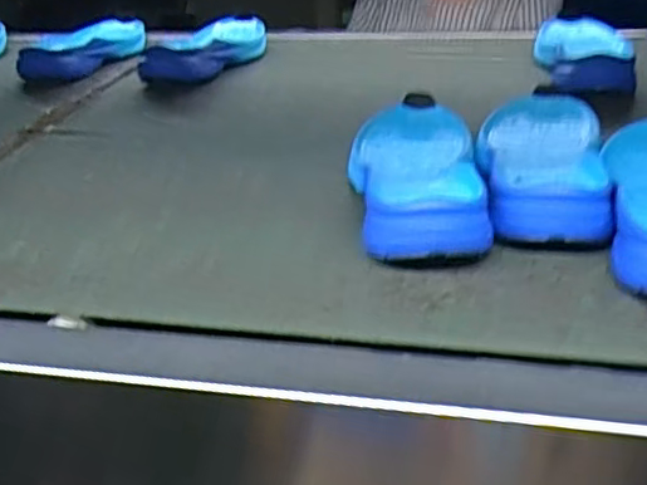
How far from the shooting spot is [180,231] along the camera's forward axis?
548mm

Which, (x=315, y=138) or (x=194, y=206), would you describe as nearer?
(x=194, y=206)

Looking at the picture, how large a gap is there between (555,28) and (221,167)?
496 mm

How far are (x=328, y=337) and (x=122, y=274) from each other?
0.157m

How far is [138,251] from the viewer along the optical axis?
1.703ft

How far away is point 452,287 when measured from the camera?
45.2 cm

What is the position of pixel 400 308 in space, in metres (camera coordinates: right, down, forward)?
(0.044, 0.038, 0.435)

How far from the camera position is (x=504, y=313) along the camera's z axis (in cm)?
42.3

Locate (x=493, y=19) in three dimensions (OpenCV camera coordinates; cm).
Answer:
(31.5, -41.5, 143.2)

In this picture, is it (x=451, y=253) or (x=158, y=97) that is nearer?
(x=451, y=253)

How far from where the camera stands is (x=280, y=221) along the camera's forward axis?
1.811ft

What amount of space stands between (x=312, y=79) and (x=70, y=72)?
295mm

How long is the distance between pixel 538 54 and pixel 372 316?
0.575 metres

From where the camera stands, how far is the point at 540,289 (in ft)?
1.459

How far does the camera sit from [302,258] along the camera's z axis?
0.498m

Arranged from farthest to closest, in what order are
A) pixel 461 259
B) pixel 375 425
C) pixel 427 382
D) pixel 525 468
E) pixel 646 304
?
pixel 375 425
pixel 525 468
pixel 461 259
pixel 646 304
pixel 427 382

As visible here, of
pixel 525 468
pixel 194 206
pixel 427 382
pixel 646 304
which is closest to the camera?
pixel 427 382

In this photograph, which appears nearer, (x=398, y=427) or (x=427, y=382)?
(x=427, y=382)

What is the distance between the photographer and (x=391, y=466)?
0.906m

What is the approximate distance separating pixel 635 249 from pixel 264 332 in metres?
0.213

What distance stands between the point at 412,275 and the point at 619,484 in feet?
1.527

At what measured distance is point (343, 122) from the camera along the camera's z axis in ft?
2.445

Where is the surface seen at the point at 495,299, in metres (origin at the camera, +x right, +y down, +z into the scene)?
(0.098, 0.033, 0.437)
